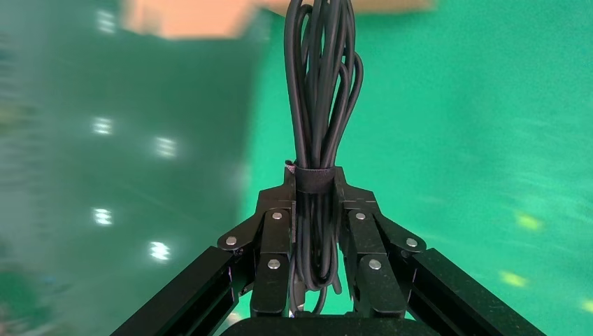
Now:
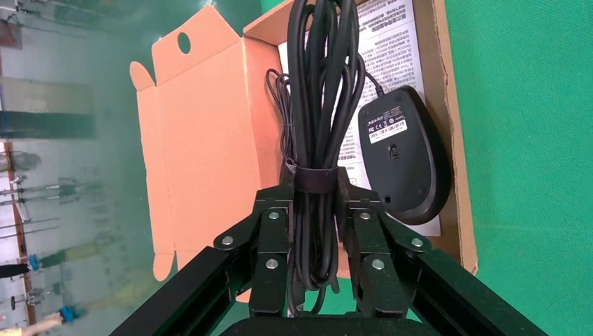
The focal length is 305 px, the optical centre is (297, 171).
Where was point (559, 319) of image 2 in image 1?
[486, 50]
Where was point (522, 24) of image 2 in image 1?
out of view
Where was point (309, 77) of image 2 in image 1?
moved
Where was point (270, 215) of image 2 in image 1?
on the gripper
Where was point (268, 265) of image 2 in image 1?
on the gripper
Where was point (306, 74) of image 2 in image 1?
moved
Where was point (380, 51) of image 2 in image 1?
out of view
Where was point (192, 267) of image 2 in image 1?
on the gripper
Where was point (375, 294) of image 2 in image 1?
on the gripper
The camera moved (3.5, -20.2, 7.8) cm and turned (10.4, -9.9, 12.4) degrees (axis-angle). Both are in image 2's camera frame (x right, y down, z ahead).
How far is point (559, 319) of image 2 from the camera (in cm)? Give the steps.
Same point in image 1: (486, 50)
Lens distortion: small
Without the rotation = (486, 50) rotated by (-10.4, 9.9, -12.4) degrees = (523, 55)
Parallax in y = 55 - 319 = -264 px
Pixels from centre = 55 - 171 = -116 px
Depth = (focal length × move down - pixels from centre × move ahead) / parallax = (305 × (-20.2) - (-116) × 7.8) / (-264) = (-6161 - (-904.8)) / (-264) = -5256.2 / (-264) = 19.9 cm
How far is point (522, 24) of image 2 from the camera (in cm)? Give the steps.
Same point in image 1: out of view, so can't triangulate
Depth by eye ≈ 19.6 cm
